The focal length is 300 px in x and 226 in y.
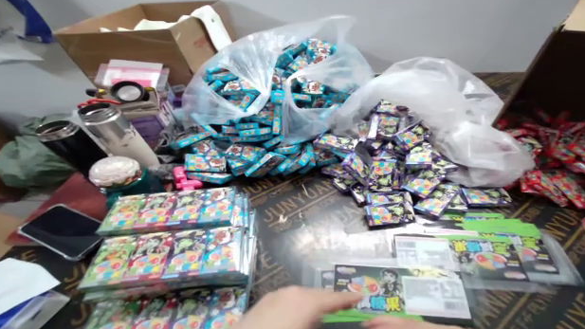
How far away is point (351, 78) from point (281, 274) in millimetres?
512

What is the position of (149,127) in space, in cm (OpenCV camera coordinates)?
(-31.1, -11.0, 67.7)

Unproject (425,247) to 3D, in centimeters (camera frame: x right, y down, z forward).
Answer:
(21.8, 17.8, 48.4)

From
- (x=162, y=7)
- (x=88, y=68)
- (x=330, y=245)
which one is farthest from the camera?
(x=162, y=7)

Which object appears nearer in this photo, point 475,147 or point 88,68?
point 475,147

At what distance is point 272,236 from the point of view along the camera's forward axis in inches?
21.74

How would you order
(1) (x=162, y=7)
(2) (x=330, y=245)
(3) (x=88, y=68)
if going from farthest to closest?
(1) (x=162, y=7) > (3) (x=88, y=68) > (2) (x=330, y=245)

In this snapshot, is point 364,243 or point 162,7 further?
point 162,7

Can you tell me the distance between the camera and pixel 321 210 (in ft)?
1.896

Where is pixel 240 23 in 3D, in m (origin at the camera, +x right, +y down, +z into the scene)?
(-0.167, -0.613, 0.940)

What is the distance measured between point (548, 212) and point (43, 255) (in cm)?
92.1

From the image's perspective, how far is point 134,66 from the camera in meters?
0.687

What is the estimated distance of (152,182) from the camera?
0.622 metres

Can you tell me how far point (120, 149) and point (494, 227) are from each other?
707mm

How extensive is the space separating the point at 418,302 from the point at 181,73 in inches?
29.62

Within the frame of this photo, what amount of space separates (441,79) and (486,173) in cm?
26.6

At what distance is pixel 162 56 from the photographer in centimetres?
67.8

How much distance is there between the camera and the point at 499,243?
0.475m

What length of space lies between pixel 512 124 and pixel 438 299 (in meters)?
0.552

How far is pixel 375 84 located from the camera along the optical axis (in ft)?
1.802

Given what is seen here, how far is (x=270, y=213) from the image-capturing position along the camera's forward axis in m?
0.585

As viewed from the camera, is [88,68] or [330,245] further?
[88,68]

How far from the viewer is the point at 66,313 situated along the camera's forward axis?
485mm
